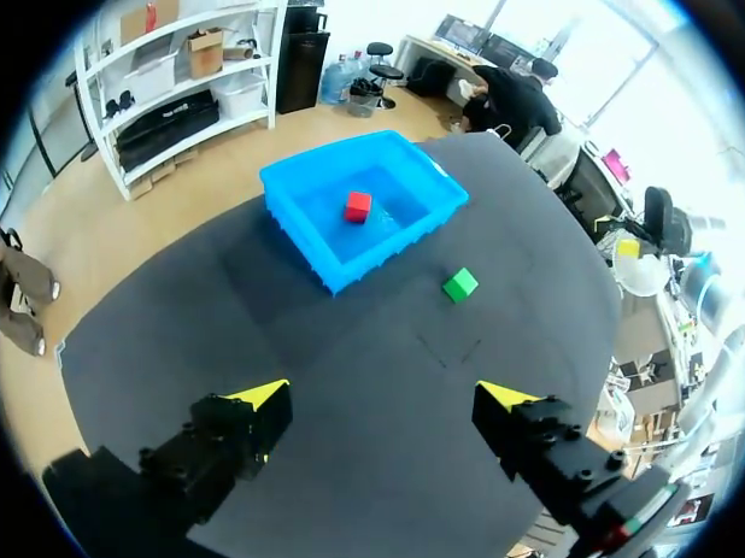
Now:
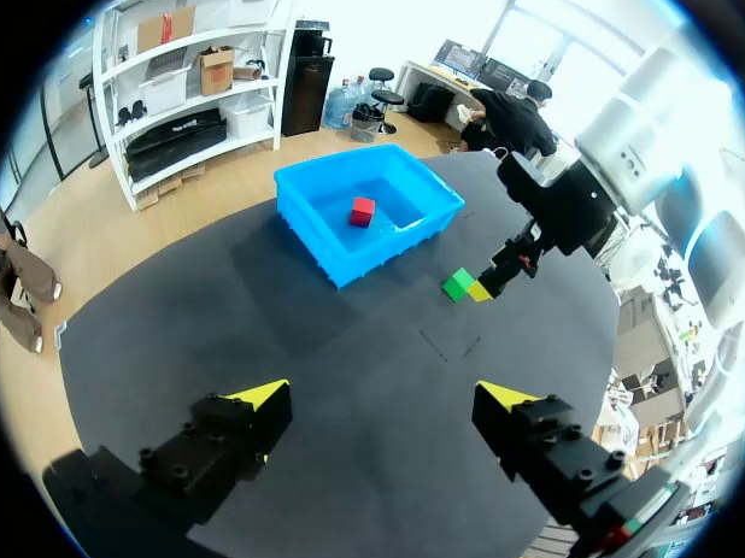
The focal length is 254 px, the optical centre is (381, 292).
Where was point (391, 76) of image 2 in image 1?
[389, 50]
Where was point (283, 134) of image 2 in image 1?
[279, 112]
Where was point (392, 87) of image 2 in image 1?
[391, 61]
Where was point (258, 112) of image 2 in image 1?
[251, 92]
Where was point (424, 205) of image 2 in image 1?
[425, 197]
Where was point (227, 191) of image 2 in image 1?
[221, 173]
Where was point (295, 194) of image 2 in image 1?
[284, 196]
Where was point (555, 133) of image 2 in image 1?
[559, 111]
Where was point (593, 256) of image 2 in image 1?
[596, 241]
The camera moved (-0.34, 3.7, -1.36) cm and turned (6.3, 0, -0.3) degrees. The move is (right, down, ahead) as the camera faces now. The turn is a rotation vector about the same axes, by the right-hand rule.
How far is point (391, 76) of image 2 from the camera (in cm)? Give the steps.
Same point in image 1: (389, 50)
Lens distortion: too large to triangulate
Depth ≈ 164.1 cm
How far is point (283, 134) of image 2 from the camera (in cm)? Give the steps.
Same point in image 1: (279, 112)
Lens distortion: too large to triangulate
Depth ≈ 159.6 cm
